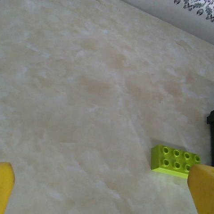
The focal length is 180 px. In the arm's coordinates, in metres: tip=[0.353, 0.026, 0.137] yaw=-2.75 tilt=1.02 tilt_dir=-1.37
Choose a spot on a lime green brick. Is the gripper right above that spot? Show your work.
Lime green brick: pixel (174, 161)
Where the gripper would land: (67, 192)
Gap right in the image ≈ 0.132 m
Gap up in the image ≈ 0.041 m
Image right, in the arm's axes = (cos(yaw), sin(yaw)) = (cos(-2.75), sin(-2.75)) = (-0.924, -0.382)
Image up, in the arm's axes = (-sin(yaw), cos(yaw)) = (0.382, -0.924)
Move = gap right · image right + gap up · image up = 0.132 · (-0.924, -0.382) + 0.041 · (0.382, -0.924) = (-0.106, -0.088) m
New position = tip + move = (0.353, 0.026) + (-0.106, -0.088) = (0.247, -0.062) m
Length of the move = √((-0.106)² + (-0.088)²) = 0.138 m
Lined up (within 0.02 m)? 0.138 ≥ 0.02, so no
